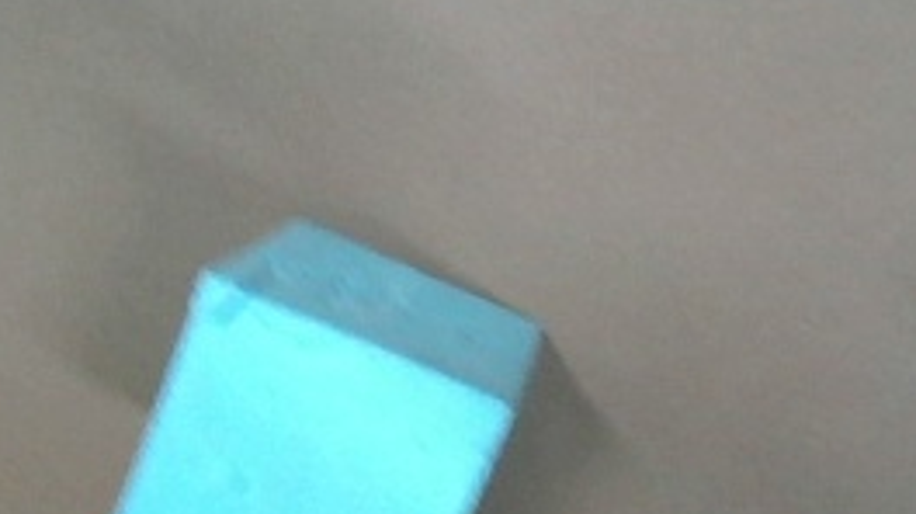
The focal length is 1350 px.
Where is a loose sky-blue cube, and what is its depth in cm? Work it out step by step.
Pixel: (324, 442)
Endpoints: (169, 372), (477, 508)
Span in pixels = √((477 − 169)² + (508 − 372)²) = 337 px
Actual span ≈ 6.0 cm
Depth = focal length × actual span / span in pixels = 1350 × 6.0 / 337 = 24.0 cm
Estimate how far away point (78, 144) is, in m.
0.297
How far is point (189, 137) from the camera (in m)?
0.294
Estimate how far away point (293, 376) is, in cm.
23.9
